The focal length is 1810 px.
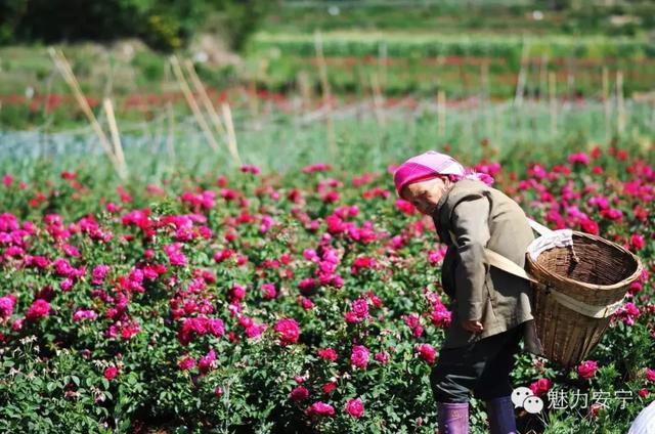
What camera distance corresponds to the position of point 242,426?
7566 mm

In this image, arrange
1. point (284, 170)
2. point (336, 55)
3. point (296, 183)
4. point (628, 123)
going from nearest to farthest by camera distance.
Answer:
point (296, 183), point (284, 170), point (628, 123), point (336, 55)

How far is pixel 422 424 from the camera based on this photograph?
6977 millimetres

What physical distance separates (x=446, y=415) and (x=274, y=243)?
3204 mm

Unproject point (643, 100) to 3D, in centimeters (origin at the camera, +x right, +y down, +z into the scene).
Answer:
(670, -247, 3850)

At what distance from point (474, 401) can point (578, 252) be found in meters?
0.73

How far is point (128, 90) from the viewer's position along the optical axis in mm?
41844

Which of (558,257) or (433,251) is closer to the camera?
(558,257)

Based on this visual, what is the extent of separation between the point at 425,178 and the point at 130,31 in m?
58.2

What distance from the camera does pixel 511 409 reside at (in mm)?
6289

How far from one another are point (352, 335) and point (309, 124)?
21.2 meters

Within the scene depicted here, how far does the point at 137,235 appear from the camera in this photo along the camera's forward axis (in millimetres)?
9836

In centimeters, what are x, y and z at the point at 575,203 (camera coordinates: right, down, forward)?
(171, -9, 1246)

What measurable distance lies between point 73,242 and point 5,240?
124cm

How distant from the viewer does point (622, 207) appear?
11.6m

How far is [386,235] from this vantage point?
1000 cm

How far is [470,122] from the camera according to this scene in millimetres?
25125

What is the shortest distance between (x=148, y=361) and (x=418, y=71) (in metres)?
50.2

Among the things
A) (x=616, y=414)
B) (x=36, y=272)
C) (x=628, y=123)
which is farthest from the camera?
(x=628, y=123)

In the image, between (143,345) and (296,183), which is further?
(296,183)

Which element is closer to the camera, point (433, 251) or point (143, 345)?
point (143, 345)

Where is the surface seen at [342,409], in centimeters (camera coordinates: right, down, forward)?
(5, 71, 663)

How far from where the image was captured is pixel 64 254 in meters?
8.95
